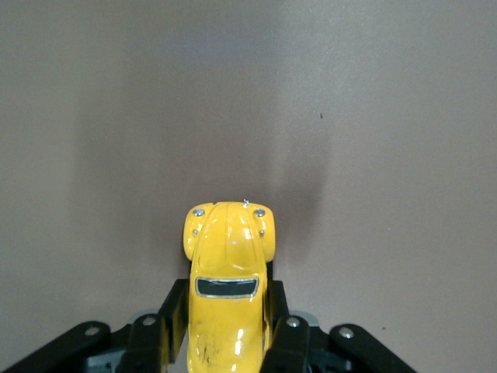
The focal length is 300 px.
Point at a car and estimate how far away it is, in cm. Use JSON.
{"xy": [228, 236], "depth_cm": 14.1}
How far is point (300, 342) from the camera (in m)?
0.104
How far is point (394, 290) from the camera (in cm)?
16.9
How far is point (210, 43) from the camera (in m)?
0.160
